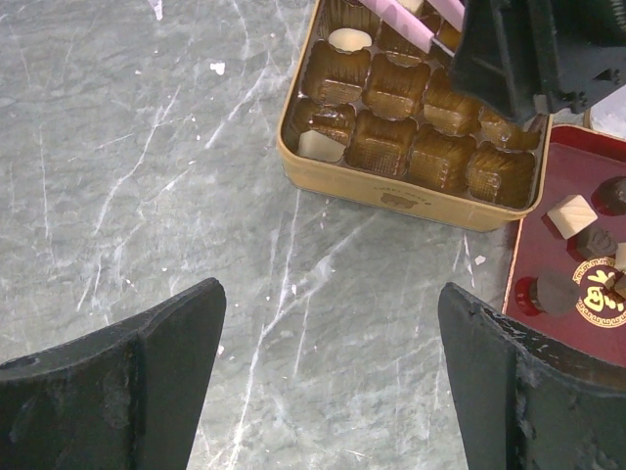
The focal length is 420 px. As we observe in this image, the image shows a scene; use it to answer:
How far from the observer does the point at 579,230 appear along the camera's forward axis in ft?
1.007

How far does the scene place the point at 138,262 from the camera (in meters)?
0.320

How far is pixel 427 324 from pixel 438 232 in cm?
7.1

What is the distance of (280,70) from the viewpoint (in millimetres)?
350

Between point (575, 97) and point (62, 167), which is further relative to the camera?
point (62, 167)

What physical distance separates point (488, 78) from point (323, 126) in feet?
0.422

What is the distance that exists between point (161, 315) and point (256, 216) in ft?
0.728

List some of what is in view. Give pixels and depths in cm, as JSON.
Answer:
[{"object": "gold tin", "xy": [394, 202], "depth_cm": 30.2}, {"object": "chocolate", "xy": [571, 213], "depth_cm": 30.8}]

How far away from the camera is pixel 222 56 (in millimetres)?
352

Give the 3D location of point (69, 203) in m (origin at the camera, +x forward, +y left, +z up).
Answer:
(0.329, 0.181, 0.024)

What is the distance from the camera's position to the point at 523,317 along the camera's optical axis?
30.9cm

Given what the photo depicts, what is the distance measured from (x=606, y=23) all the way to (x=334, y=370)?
0.254m

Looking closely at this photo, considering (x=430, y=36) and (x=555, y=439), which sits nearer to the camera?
(x=555, y=439)

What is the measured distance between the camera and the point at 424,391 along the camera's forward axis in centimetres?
30.1

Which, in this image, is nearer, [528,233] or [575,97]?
[575,97]

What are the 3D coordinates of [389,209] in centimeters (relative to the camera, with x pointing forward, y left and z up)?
(31.6, -5.9, 1.9)

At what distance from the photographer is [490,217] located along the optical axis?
0.280 meters

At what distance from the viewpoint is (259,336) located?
309mm
